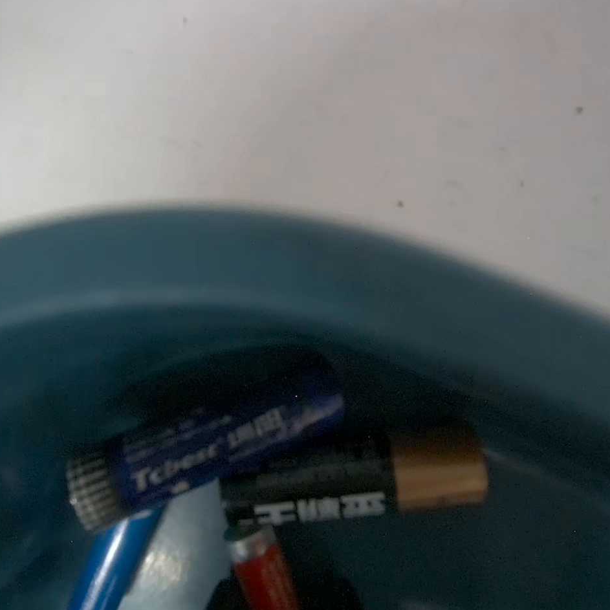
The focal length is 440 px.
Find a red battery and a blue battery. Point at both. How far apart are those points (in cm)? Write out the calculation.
Red battery: pixel (260, 565), depth ≈ 8.1 cm
Blue battery: pixel (118, 548), depth ≈ 8.8 cm
Gap in the image plane ≈ 2.9 cm
Depth gap = 8.8 - 8.1 = 0.7 cm
Total distance = sqrt(gap in the image plane^2 + depth gap^2) = sqrt(2.9^2 + 0.7^2) = 3.0 cm
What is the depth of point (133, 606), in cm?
9.6
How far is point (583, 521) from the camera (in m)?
0.088
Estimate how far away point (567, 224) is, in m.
0.082
